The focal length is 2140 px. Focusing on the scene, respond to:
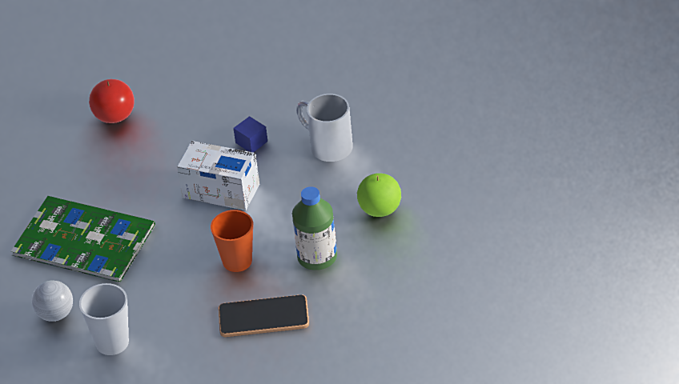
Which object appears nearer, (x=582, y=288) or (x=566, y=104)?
(x=582, y=288)

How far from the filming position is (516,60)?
12.703 ft

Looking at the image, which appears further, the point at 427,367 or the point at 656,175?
the point at 656,175

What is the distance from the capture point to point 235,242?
348.3cm

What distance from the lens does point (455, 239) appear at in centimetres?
356.5

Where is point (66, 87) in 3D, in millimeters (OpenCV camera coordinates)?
(-497, -191, 3905)

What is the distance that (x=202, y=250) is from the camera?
3588 mm

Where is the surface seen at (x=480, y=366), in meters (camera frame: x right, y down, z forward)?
(0.221, 0.275, 3.366)

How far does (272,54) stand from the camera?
393.2 cm

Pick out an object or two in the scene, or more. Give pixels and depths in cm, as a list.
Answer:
- block (251, 134): 372.8 cm
- cup (234, 239): 348.1 cm

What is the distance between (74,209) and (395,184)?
0.556 metres

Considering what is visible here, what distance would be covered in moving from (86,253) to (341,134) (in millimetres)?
483

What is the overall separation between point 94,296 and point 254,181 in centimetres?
39.2

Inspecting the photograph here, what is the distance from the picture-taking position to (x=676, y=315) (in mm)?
3413

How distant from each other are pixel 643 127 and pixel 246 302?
778 millimetres

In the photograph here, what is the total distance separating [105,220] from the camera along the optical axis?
11.943 ft

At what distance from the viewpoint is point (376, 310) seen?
136.46 inches

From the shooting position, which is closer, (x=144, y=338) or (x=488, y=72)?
(x=144, y=338)
